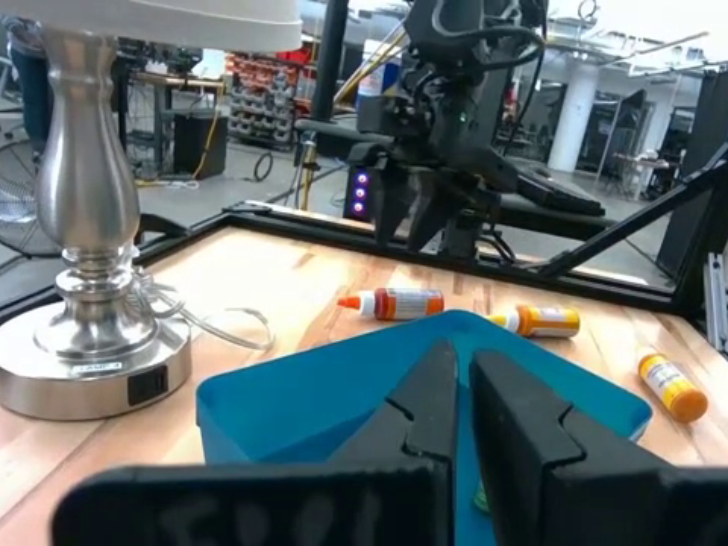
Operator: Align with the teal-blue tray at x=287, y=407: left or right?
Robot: Left
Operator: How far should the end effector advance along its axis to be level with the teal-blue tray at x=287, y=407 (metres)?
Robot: 0.189 metres
